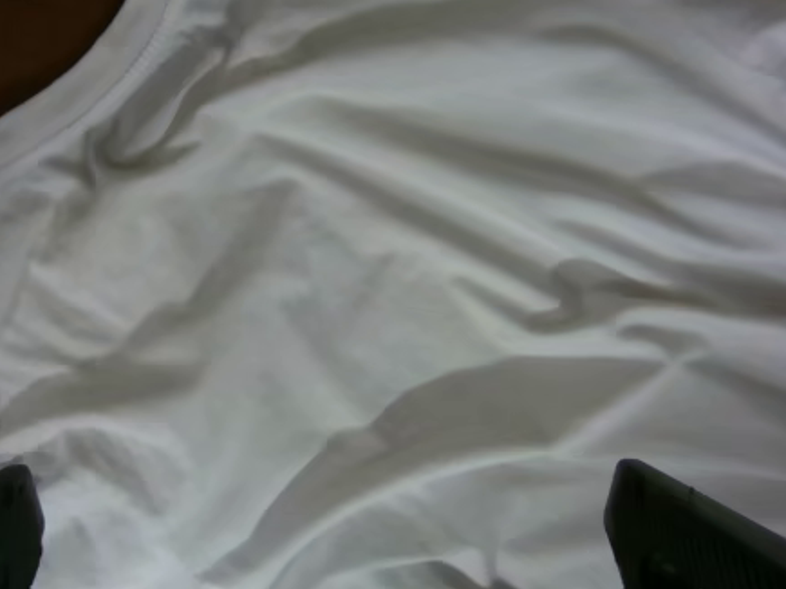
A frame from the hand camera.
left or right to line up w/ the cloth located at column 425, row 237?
Right.
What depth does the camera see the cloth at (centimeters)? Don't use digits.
Twenty-seven centimetres.
